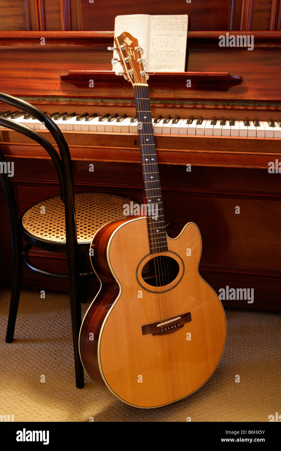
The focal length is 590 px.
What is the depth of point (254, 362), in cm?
177.8
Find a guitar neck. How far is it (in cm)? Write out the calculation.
Location: (150, 171)
Opposite edges: (140, 85), (159, 251)
Span in pixels = sqrt((159 - 140)**2 + (251 - 85)**2) = 167 px
Physical span ~ 44.0 cm
Distance = focal length * physical span / span in pixels = 590 * 44.0 / 167 = 155.4 cm
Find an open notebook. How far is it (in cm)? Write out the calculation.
Location: (156, 40)
Opposite edges: (115, 18), (185, 54)
Span in pixels = sqrt((185 - 115)**2 + (54 - 18)**2) = 79 px
Physical span ~ 23.7 cm
Distance = focal length * physical span / span in pixels = 590 * 23.7 / 79 = 177.0 cm
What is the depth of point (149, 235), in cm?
153.4
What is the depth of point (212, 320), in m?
1.644
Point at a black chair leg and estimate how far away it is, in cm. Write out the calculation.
Location: (76, 319)
Opposite edges: (73, 262), (79, 387)
Span in pixels = sqrt((79 - 73)**2 + (387 - 262)**2) = 125 px
Physical span ~ 33.8 cm
Distance = focal length * physical span / span in pixels = 590 * 33.8 / 125 = 159.5 cm
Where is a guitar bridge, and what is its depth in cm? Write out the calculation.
Location: (167, 325)
Opposite edges: (142, 332), (190, 318)
Span in pixels = sqrt((190 - 142)**2 + (332 - 318)**2) = 50 px
Physical span ~ 13.2 cm
Distance = focal length * physical span / span in pixels = 590 * 13.2 / 50 = 155.8 cm
